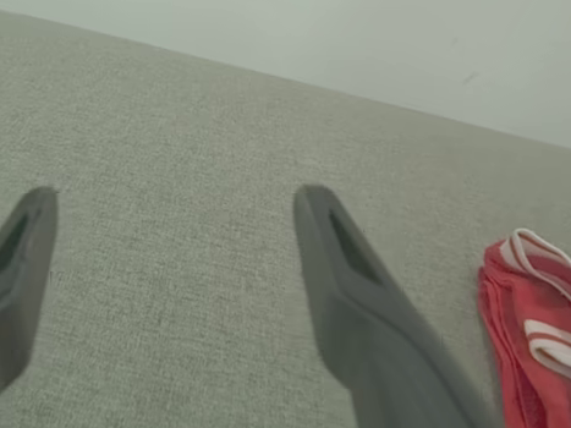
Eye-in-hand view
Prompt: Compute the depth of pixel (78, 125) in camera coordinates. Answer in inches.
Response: 12.9 in

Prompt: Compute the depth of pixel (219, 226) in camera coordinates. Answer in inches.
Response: 11.4 in

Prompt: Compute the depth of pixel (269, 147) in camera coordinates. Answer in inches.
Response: 14.6 in

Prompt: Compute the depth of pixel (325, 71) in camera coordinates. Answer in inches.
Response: 27.4 in

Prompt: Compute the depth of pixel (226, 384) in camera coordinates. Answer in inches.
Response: 8.8 in

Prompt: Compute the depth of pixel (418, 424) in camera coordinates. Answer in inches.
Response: 2.8 in

